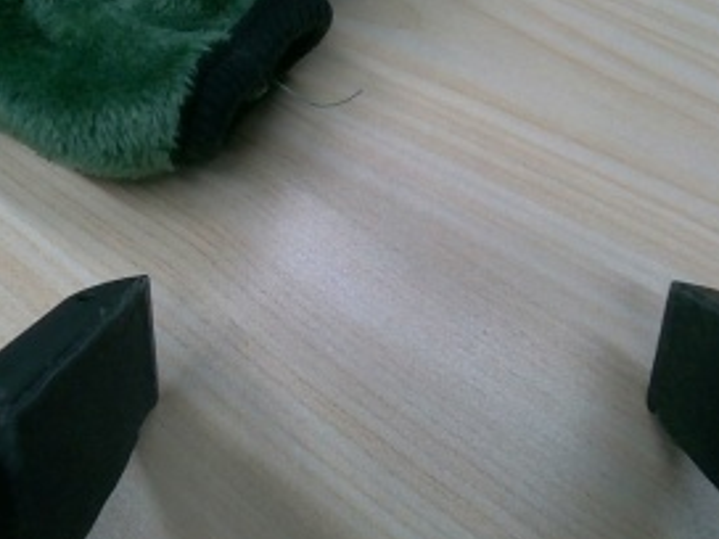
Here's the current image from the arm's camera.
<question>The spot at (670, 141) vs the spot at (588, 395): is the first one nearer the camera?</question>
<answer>nope</answer>
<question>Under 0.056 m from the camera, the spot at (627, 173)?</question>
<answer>nope</answer>
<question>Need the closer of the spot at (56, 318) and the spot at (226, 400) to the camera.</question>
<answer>The spot at (56, 318) and the spot at (226, 400) differ in depth, and the closer of them is the spot at (56, 318).</answer>
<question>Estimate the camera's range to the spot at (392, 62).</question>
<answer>From where the picture was taken, the spot at (392, 62) is about 0.139 m away.</answer>
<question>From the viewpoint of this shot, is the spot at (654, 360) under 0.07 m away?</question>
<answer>nope</answer>
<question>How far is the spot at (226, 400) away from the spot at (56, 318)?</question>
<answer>The direct distance between the spot at (226, 400) and the spot at (56, 318) works out to 0.036 m.</answer>
